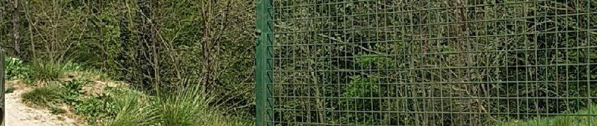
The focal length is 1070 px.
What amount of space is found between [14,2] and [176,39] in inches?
109

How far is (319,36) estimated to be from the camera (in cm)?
580

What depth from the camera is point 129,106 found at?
1079 centimetres

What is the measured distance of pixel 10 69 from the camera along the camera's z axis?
11.6 m

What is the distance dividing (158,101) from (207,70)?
435cm

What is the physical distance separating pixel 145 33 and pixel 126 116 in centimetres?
534

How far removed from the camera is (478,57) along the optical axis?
16.4 feet

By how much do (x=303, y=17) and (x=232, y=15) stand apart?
10.4 meters

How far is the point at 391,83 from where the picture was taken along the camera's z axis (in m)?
4.52

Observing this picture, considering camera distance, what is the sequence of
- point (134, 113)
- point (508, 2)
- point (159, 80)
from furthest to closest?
point (159, 80)
point (134, 113)
point (508, 2)

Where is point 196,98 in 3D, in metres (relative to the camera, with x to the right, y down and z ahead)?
(-1.10, 0.38, 11.44)

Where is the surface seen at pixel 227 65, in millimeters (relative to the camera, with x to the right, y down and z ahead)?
(-1069, 37, 15959)

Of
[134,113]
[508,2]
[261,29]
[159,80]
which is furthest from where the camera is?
[159,80]

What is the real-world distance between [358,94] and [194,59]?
11.0 m

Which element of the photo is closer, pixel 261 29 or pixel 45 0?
pixel 261 29

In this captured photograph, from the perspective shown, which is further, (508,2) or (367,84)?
(367,84)

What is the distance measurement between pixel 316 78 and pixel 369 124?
0.35m

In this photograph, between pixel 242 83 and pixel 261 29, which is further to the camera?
pixel 242 83

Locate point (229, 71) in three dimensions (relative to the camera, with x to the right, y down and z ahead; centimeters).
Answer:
(-105, 12, 1630)

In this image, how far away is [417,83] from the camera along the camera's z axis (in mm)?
4165

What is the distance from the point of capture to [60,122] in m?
10.5

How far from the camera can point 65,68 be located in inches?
475

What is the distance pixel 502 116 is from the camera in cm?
570
